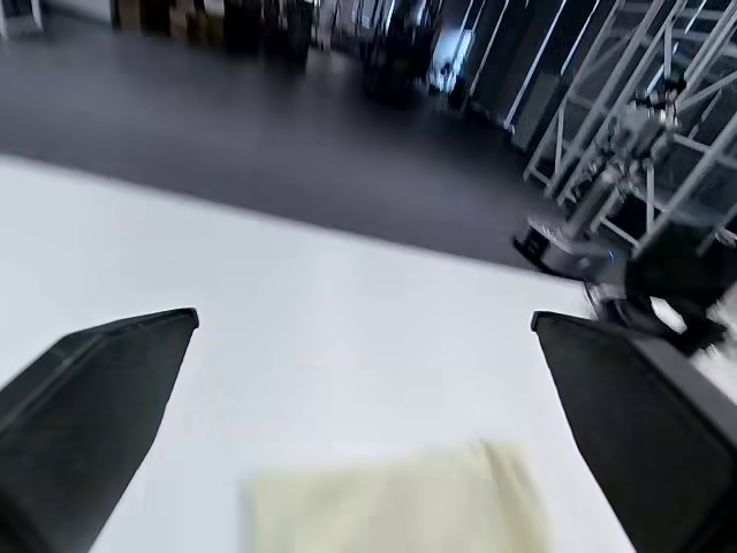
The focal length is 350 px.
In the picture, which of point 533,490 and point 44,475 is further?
point 533,490

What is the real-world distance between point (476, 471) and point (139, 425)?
21.3 cm

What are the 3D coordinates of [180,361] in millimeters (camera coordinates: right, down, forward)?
(-50, 17, 92)

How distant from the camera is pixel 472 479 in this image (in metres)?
0.224

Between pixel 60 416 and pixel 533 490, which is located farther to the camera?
pixel 533 490

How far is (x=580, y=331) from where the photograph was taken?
79 mm

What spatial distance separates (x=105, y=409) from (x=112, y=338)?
0.042ft

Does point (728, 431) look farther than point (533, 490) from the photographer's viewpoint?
No

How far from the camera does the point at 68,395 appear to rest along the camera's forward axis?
5.4cm

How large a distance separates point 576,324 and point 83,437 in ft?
0.328

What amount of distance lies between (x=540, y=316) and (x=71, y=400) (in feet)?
0.345

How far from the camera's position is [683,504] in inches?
1.97

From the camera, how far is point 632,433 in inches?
2.43

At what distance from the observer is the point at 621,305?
1.481 feet

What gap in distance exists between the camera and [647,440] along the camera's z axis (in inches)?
2.29

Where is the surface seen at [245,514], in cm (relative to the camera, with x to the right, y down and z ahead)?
(-6.0, 10.7, 17.3)

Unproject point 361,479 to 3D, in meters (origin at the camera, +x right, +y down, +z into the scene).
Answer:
(-0.004, 0.106, 0.202)

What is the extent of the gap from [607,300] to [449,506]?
0.394 metres

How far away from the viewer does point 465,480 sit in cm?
22.2

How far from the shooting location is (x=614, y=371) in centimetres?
6.7

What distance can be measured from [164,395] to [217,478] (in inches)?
4.81
